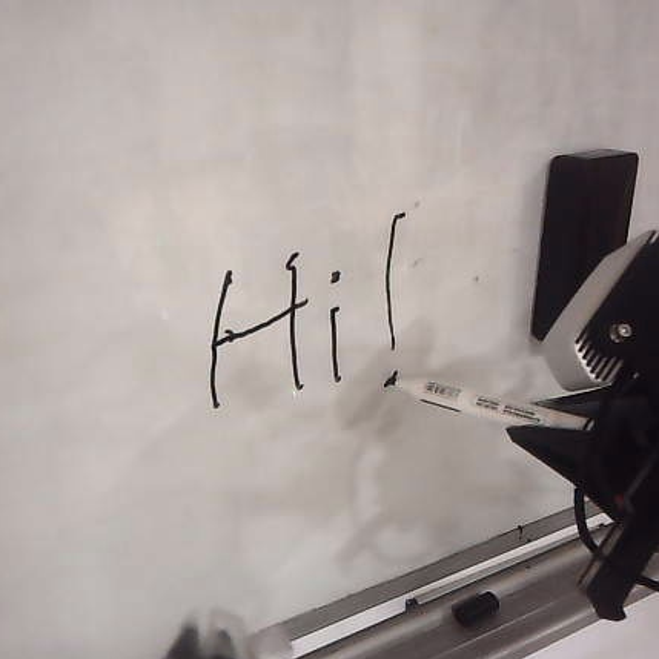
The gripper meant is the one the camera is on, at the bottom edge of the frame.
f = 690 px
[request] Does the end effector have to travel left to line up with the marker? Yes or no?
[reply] no
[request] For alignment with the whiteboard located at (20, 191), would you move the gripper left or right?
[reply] left
